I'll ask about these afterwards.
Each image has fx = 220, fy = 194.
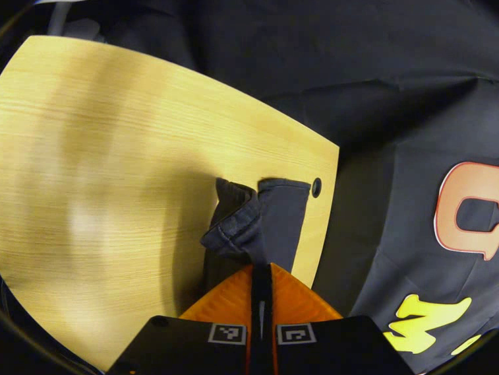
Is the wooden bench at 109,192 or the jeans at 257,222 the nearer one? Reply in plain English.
The closer one is the jeans.
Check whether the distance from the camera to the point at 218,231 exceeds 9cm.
yes
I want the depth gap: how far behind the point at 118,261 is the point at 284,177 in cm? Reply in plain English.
Estimated 22.7cm.
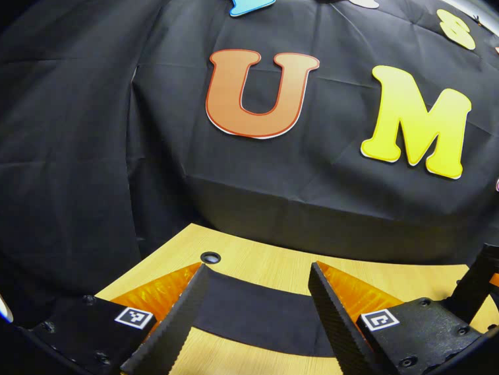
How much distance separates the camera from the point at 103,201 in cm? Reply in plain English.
About 63.2cm.
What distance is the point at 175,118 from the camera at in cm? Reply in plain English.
60.8cm.
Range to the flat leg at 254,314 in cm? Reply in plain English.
The flat leg at 254,314 sits about 34.8cm away.
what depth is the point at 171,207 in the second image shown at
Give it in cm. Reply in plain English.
I'd say 74.1cm.
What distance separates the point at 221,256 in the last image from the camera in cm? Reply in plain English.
It's roughly 54.8cm from the lens.
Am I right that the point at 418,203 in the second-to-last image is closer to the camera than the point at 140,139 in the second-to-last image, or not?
no
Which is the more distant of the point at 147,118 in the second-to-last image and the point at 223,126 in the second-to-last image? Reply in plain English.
The point at 223,126 in the second-to-last image is deeper.
